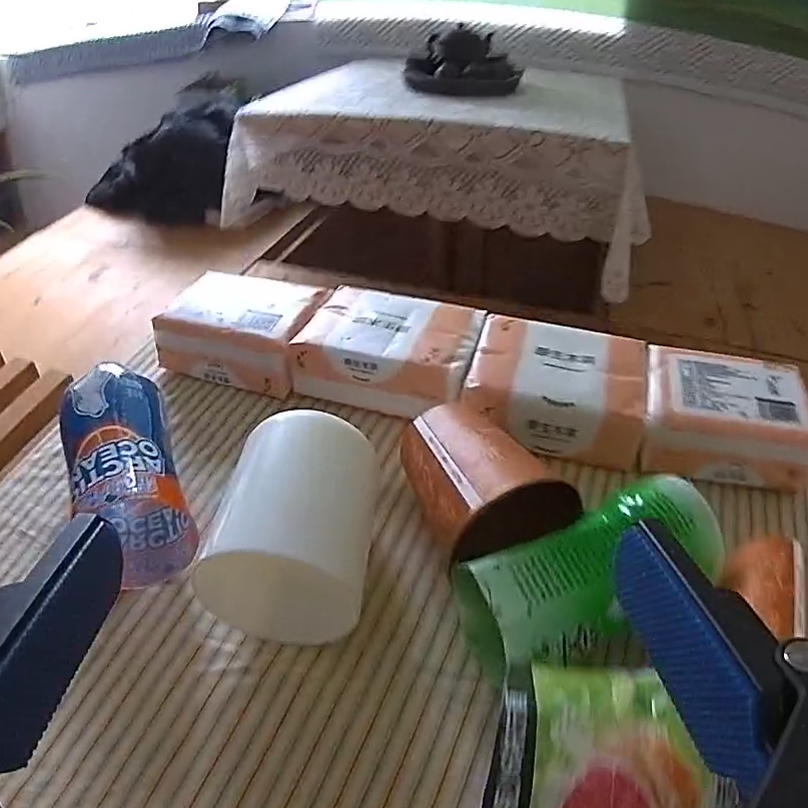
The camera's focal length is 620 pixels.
**Question:** In image pixels, stepping by dx = x of the white cup seen at (281,567) minus x of the green cup seen at (543,598) moves you which way, left or right?
**Answer:** left

**Question:** If the white cup seen at (281,567) tows the green cup seen at (543,598) behind it, which way is the pair heading in the image, left or right?
**Answer:** left

